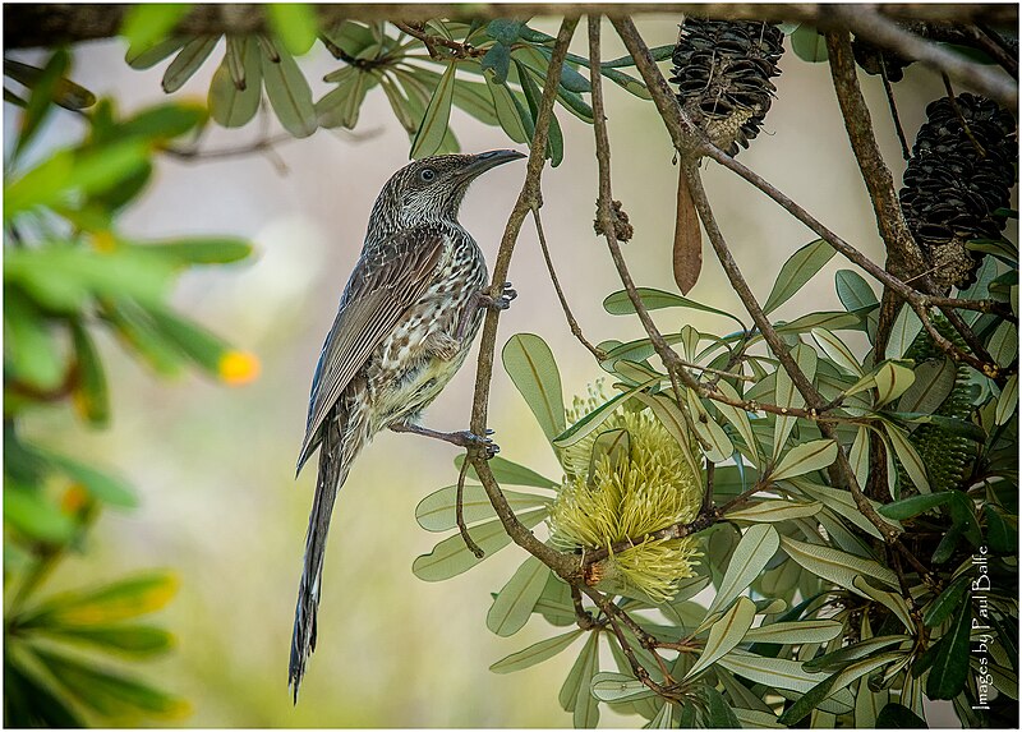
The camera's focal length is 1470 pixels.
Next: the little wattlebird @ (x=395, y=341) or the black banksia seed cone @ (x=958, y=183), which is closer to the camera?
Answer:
black banksia seed cone
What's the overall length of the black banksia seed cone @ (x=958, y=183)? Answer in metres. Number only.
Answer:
0.083
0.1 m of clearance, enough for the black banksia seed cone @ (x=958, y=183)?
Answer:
yep
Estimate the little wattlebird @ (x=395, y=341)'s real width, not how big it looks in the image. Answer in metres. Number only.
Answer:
0.073
